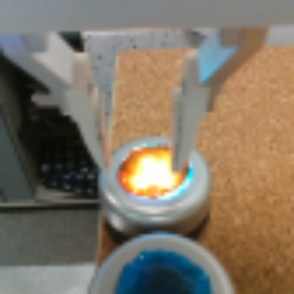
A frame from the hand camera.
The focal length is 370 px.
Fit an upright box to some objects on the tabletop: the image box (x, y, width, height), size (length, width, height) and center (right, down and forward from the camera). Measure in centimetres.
silver metal container: [98, 136, 112, 98]; [6.3, 6.1, 4.0]; [0.6, 3.1, 22.3] cm

